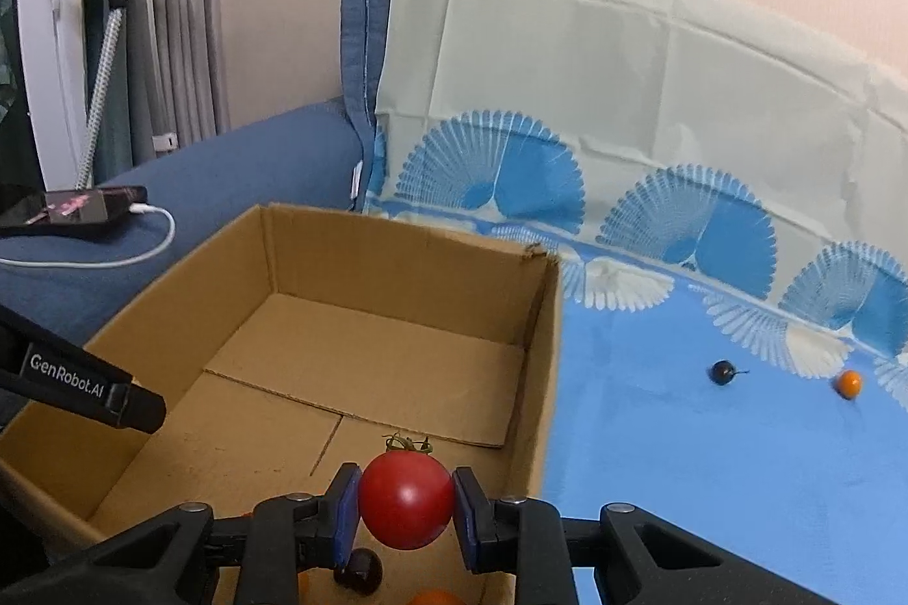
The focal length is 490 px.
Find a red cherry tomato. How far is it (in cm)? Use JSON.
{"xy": [406, 492], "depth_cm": 12.6}
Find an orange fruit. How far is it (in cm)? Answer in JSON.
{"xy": [435, 598], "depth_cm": 22.8}
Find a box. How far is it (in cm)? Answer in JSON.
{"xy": [305, 336], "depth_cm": 44.6}
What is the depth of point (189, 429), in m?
0.355
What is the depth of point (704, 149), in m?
0.513
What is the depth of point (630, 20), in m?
0.475
